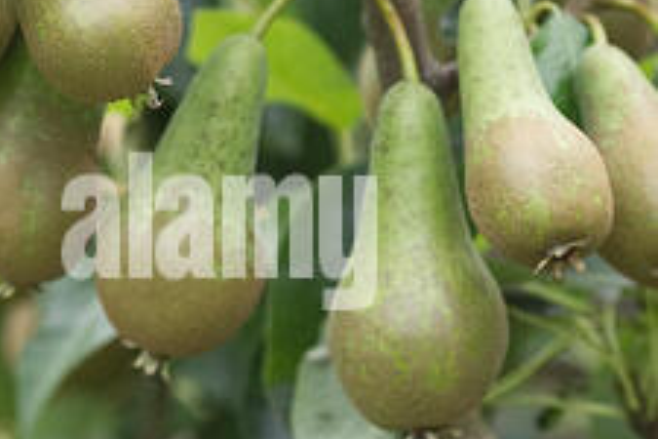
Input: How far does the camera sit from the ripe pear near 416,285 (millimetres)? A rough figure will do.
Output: 980 millimetres
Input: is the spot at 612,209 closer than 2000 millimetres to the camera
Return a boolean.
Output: True
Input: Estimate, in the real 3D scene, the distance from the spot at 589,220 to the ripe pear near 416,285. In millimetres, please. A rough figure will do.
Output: 68 millimetres
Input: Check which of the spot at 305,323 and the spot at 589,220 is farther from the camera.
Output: The spot at 305,323
